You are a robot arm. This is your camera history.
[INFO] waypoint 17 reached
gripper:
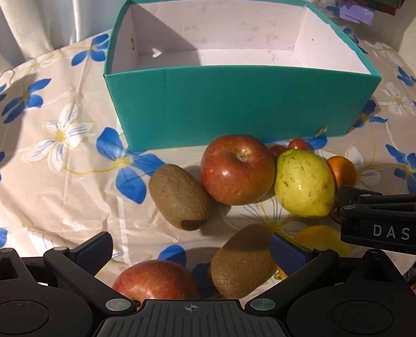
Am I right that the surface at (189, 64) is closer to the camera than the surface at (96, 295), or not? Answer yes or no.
no
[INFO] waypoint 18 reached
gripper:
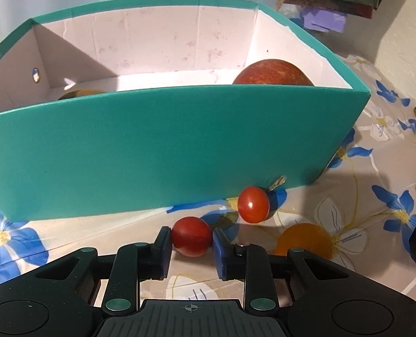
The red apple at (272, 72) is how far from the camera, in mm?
147
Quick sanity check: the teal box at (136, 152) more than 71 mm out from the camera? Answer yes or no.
yes
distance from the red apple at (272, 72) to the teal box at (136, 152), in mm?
98
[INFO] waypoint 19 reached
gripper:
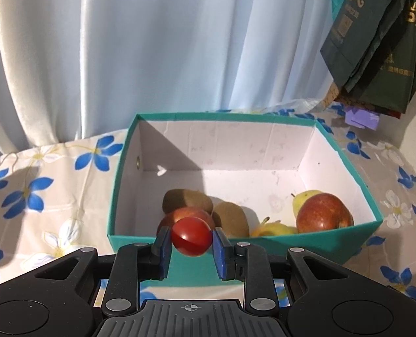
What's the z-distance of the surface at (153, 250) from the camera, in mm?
100
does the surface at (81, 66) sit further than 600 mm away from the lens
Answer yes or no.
no
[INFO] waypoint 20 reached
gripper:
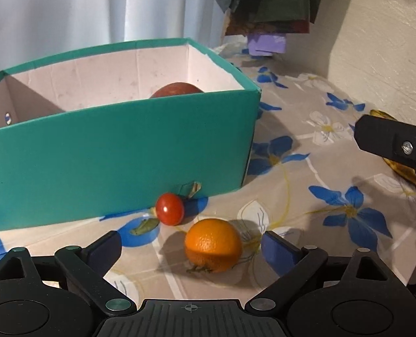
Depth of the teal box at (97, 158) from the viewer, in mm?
163
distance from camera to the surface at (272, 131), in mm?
338
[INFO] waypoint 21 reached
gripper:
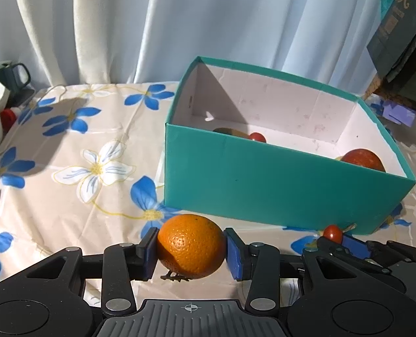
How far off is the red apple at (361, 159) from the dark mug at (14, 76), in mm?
631
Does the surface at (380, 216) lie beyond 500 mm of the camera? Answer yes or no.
no
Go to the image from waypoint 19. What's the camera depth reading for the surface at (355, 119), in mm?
487
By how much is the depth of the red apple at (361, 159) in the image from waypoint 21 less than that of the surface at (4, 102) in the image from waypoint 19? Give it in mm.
106
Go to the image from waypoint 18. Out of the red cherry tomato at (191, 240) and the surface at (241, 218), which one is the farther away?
surface at (241, 218)
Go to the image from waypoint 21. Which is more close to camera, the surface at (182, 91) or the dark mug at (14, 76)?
surface at (182, 91)
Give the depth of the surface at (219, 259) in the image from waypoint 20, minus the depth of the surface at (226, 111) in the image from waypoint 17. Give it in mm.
-74
